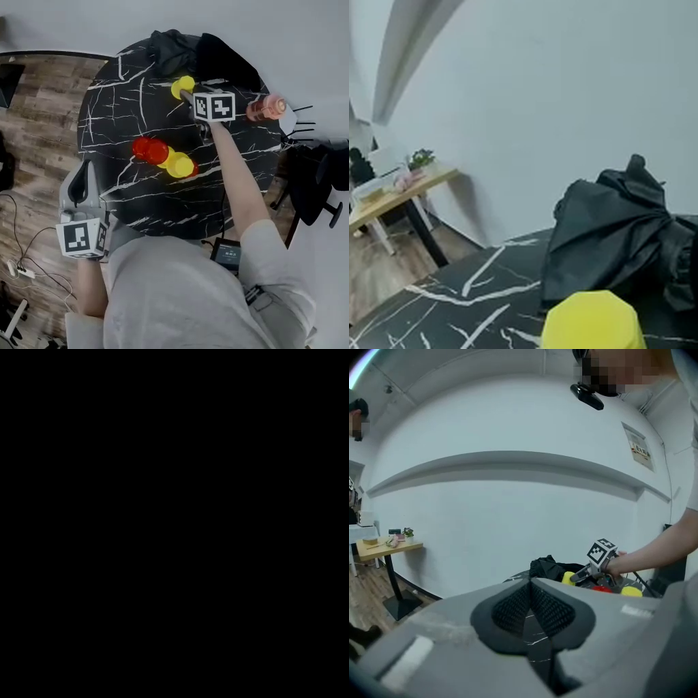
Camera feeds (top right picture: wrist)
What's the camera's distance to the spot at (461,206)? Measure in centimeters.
174.3 cm or so.
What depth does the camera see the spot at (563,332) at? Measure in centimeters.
Roughly 9.2 cm.
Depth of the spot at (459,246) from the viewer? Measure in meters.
Roughly 2.025 m.
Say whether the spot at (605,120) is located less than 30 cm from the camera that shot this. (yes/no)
No.
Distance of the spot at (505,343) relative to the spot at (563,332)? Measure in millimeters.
Approximately 127 mm.
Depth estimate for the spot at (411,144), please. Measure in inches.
Somewhere near 89.6 in.
